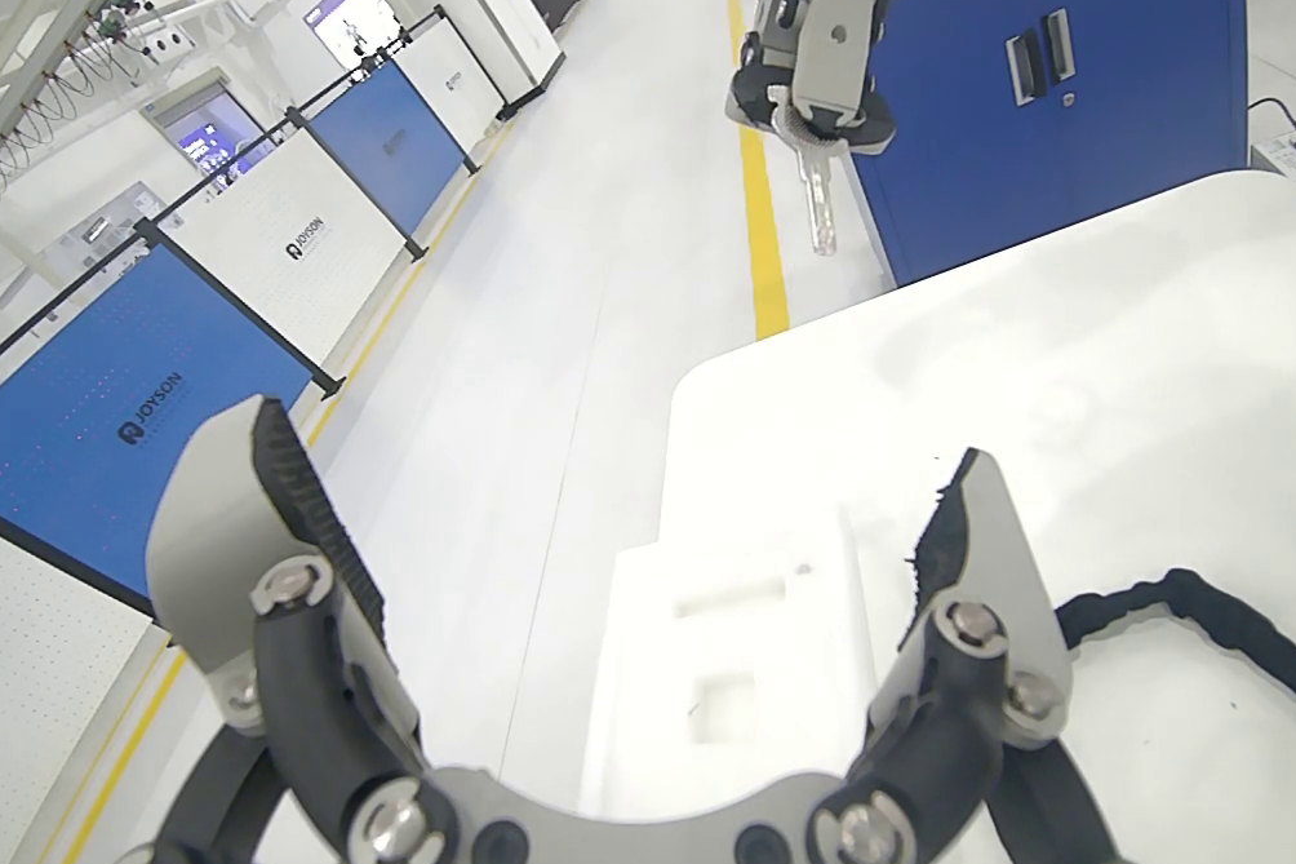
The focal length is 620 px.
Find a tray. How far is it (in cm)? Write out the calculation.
Pixel: (644, 656)
Edges: (595, 692), (868, 645)
Size in pixels = sqrt((868 - 595)**2 + (692 - 645)**2) = 277 px
True size ~ 20.5 cm
Depth = focal length * true size / size in pixels = 620 * 20.5 / 277 = 45.9 cm
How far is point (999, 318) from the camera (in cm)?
55.5
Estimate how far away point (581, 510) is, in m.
1.638
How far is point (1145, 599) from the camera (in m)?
0.337
